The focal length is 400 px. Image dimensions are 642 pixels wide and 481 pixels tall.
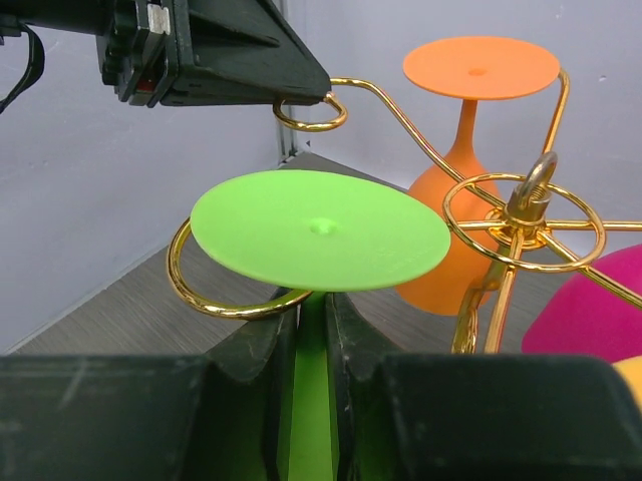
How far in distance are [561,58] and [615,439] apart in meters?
0.566

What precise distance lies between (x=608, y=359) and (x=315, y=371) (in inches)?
7.43

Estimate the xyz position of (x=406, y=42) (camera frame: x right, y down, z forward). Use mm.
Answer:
(133, -295, 570)

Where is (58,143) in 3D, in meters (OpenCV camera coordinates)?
(-0.323, -0.127, 0.490)

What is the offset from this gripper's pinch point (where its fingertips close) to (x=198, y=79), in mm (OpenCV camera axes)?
(-46, -86, 11)

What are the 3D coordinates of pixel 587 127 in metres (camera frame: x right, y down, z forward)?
(0.341, -0.147, 0.489)

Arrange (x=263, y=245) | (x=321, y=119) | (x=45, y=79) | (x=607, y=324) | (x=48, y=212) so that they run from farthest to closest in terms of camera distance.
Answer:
(x=321, y=119)
(x=48, y=212)
(x=45, y=79)
(x=607, y=324)
(x=263, y=245)

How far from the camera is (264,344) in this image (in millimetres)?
87

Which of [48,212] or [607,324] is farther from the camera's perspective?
[48,212]

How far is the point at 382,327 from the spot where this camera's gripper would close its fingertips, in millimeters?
367

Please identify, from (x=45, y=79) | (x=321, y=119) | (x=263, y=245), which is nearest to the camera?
(x=263, y=245)

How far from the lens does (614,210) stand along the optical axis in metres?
0.523

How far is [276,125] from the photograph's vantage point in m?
0.794

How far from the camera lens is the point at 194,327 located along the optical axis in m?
0.505

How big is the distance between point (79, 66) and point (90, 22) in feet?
1.307

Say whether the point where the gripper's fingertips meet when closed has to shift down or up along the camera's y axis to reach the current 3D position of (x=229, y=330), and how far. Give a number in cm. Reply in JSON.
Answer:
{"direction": "down", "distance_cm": 9.1}

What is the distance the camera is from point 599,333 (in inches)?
8.82

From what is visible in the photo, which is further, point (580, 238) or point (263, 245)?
point (580, 238)

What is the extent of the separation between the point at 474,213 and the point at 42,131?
0.499 metres

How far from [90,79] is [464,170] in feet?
1.556

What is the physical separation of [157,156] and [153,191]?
0.189 ft

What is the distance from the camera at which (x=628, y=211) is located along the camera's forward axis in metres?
0.513

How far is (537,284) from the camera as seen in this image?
534 mm

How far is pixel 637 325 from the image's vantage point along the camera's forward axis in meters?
0.206

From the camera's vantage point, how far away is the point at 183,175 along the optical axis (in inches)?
26.12

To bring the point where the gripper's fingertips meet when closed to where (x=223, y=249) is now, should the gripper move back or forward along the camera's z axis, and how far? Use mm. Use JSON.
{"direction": "back", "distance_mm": 44}
